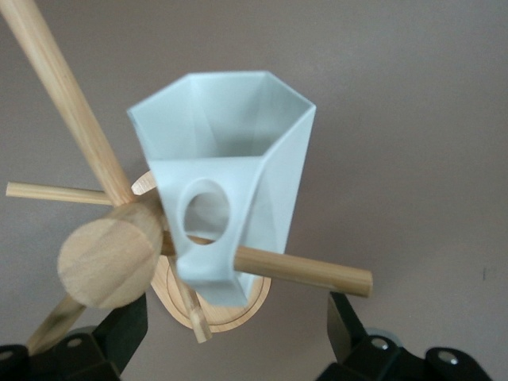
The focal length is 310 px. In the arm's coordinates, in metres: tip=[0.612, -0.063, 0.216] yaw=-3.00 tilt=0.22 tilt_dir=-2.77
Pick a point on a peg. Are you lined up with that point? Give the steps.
Peg: at (305, 271)
Spot straight below the gripper: (209, 238)
Offset right in the picture ≈ 0.016 m
Offset up in the picture ≈ 0.036 m (as if seen from straight overhead; perspective puts the point's pixel below the landing spot)
Picture right, in the arm's axes = (cos(yaw), sin(yaw)) = (cos(-3.00), sin(-3.00)) = (-0.990, -0.141)
Picture up, in the arm's axes = (-sin(yaw), cos(yaw)) = (0.141, -0.990)
Move = offset right × picture right + offset up × picture up = 0.016 × (-0.990, -0.141) + 0.036 × (0.141, -0.990) = (-0.011, -0.038) m
New position = tip + move = (0.612, -0.063) + (-0.011, -0.038) = (0.601, -0.101) m
Length of the move = √((-0.011)² + (-0.038)²) = 0.040 m
Lined up (within 0.02 m)? 0.040 ≥ 0.02, so no
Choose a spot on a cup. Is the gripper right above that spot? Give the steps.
Cup: at (231, 151)
Spot straight below the gripper: (209, 238)
Offset right in the picture ≈ 0.001 m
Offset up in the picture ≈ 0.086 m
Picture right, in the arm's axes = (cos(yaw), sin(yaw)) = (cos(-3.00), sin(-3.00)) = (-0.990, -0.141)
Picture up, in the arm's axes = (-sin(yaw), cos(yaw)) = (0.141, -0.990)
Move = offset right × picture right + offset up × picture up = 0.001 × (-0.990, -0.141) + 0.086 × (0.141, -0.990) = (0.011, -0.085) m
New position = tip + move = (0.612, -0.063) + (0.011, -0.085) = (0.623, -0.148) m
Length of the move = √(0.011² + (-0.085)²) = 0.086 m
Lined up (within 0.02 m)? 0.086 ≥ 0.02, so no
